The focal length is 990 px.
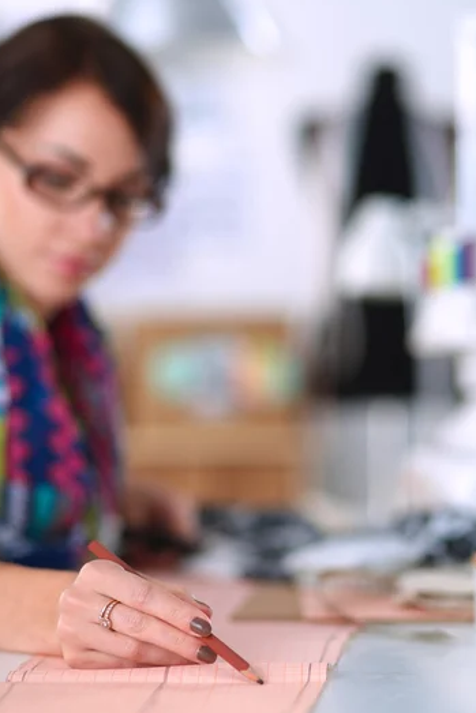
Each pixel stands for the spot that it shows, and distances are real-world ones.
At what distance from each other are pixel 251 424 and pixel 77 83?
8.12 ft

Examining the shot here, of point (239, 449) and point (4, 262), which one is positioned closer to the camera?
point (4, 262)

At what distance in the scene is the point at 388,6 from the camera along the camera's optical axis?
382cm

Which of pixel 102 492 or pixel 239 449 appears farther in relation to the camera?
pixel 239 449

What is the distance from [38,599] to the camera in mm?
752

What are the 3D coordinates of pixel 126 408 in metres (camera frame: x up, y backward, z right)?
(-0.19, -3.64, -0.41)

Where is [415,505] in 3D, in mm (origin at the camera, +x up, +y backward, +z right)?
(-229, -1534, 273)

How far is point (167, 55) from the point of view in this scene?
2.67 meters

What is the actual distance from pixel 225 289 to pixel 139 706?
339 cm

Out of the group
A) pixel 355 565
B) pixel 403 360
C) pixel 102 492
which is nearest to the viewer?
pixel 355 565

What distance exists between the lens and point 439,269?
1.73m

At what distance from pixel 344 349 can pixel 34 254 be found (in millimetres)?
2385

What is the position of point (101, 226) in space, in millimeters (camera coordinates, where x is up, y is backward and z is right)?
(158, -1207, -166)

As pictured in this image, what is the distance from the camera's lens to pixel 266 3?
152 inches

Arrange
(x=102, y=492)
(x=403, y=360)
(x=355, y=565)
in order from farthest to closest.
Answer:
(x=403, y=360), (x=102, y=492), (x=355, y=565)

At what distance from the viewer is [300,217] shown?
3907 mm

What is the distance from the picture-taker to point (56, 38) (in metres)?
1.20

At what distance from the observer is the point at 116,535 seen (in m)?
1.37

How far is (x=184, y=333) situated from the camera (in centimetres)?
369

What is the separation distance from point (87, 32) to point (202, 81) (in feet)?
9.17

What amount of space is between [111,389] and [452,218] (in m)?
1.50

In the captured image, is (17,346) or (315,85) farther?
(315,85)

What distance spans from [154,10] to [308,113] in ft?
4.89
